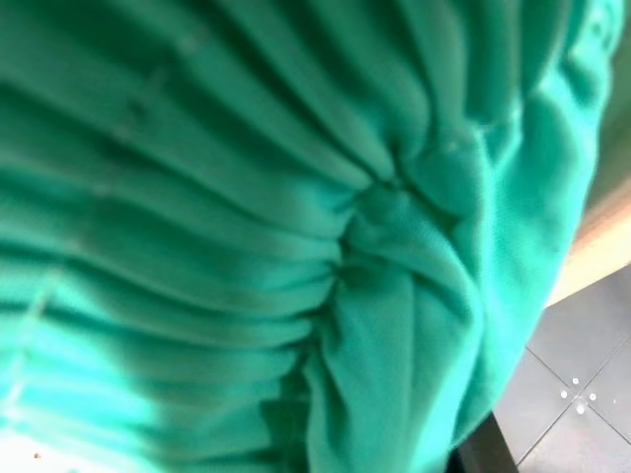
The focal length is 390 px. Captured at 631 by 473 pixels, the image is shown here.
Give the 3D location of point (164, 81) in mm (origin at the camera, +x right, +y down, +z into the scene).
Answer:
(-34, -36, 89)

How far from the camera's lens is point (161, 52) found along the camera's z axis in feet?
0.277

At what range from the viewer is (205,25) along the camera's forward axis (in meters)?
0.094

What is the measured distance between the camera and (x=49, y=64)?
0.356 ft

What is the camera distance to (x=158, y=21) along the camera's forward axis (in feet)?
0.255

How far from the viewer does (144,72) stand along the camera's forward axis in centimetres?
8.5

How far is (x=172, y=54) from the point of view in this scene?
94mm

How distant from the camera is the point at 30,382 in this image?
68 mm

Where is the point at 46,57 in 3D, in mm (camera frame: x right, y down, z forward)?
(-75, -51, 108)

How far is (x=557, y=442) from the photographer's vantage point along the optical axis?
86.9cm

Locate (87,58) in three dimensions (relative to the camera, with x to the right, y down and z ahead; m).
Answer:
(-0.064, -0.051, 0.110)

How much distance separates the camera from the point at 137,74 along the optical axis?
8.7 cm
